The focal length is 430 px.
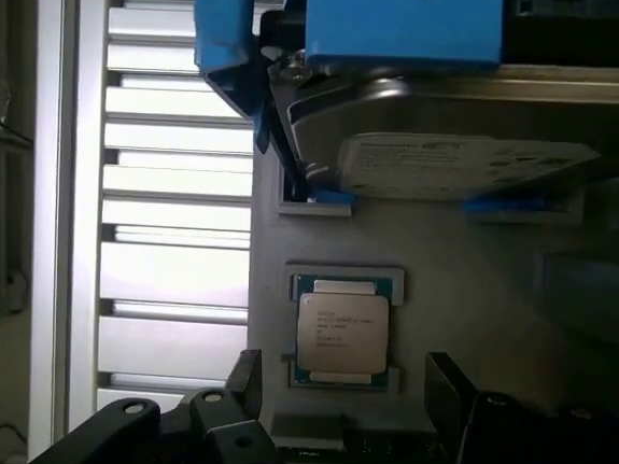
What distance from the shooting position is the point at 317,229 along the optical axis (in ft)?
0.690

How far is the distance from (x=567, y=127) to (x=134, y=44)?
213mm

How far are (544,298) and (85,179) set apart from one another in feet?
0.786

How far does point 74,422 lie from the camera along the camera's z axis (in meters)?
0.224

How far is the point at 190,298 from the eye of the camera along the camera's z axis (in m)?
0.221

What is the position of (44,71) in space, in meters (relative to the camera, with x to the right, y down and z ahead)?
(-0.138, -0.083, 0.219)

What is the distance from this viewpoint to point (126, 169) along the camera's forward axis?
0.222 metres

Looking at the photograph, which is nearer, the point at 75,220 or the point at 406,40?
the point at 406,40

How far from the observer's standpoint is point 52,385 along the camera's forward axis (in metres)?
0.223

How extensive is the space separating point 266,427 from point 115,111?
18.0 cm

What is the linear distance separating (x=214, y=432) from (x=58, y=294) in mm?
182

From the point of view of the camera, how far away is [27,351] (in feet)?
3.543

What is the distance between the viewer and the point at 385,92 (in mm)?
66

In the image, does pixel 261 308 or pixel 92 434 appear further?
pixel 261 308

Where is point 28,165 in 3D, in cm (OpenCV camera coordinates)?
(-70.8, -16.8, 105.9)

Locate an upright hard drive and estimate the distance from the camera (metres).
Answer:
(449, 162), 0.114 metres

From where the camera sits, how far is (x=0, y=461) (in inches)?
43.00

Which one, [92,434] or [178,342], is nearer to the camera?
[92,434]
